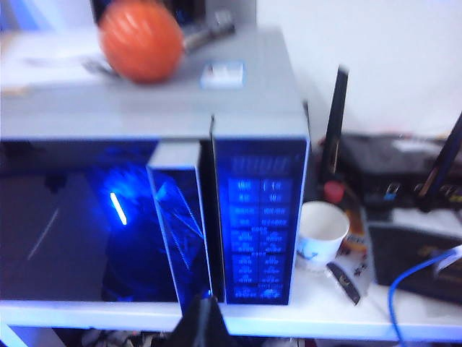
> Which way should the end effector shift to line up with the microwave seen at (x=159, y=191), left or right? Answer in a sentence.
To grasp the microwave, the jaws have to slide left.
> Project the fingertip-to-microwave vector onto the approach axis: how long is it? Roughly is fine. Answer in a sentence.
The forward distance from the fingertips along the approach axis to the microwave is 14 centimetres.
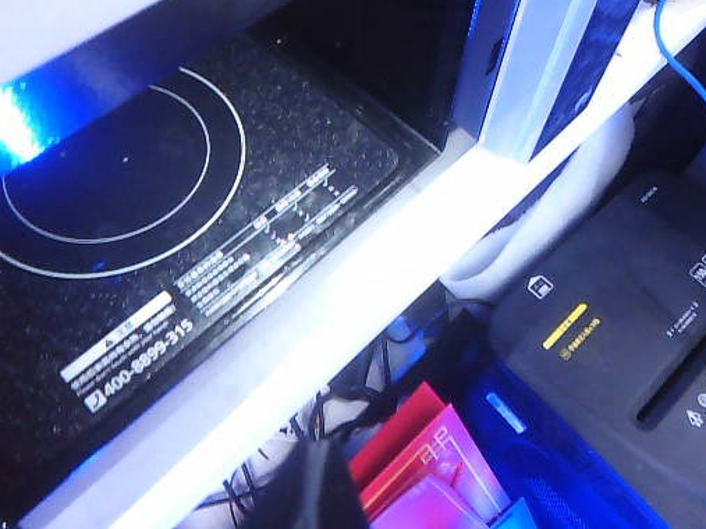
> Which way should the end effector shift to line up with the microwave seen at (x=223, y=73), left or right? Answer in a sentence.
To grasp the microwave, the jaws have to slide left.
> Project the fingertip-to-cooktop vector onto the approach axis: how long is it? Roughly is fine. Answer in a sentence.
The forward distance from the fingertips along the approach axis to the cooktop is 21 centimetres.
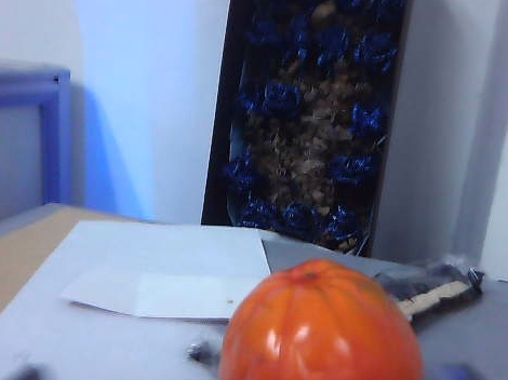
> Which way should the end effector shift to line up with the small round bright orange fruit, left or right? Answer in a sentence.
To grasp the small round bright orange fruit, the jaws have to slide right.
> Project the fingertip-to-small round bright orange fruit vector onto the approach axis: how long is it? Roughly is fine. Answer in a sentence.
The forward distance from the fingertips along the approach axis to the small round bright orange fruit is 5 centimetres.
